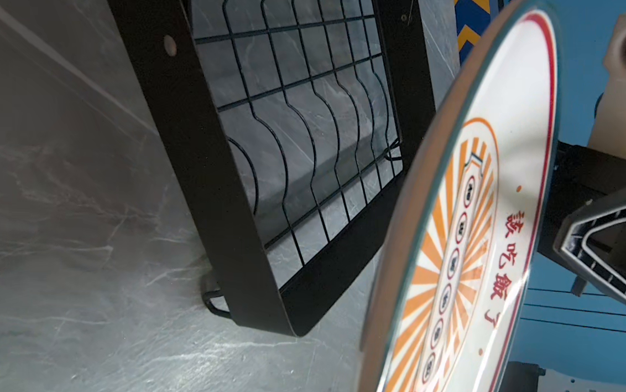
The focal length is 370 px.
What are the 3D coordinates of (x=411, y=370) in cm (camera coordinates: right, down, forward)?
(3.2, 5.3, 11.6)

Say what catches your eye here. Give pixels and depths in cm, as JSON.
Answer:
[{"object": "plate", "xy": [467, 257], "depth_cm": 14.5}]

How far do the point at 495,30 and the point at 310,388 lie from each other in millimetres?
312

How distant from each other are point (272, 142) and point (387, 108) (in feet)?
0.643

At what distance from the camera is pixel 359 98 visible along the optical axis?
0.396 meters

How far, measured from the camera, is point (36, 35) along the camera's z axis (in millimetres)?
191

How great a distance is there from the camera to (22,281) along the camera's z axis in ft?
0.598

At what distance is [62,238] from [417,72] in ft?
1.088

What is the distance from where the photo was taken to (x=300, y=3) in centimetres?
32.4

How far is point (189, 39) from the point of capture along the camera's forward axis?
0.536 ft

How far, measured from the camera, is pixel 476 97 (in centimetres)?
8.0

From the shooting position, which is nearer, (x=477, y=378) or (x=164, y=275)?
(x=477, y=378)

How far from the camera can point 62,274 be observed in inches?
7.61

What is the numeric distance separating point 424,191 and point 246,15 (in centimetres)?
24.9

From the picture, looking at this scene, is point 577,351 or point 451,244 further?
point 577,351

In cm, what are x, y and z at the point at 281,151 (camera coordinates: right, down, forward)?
(-2.3, -3.3, 30.1)

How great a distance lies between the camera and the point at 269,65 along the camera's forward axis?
0.294m
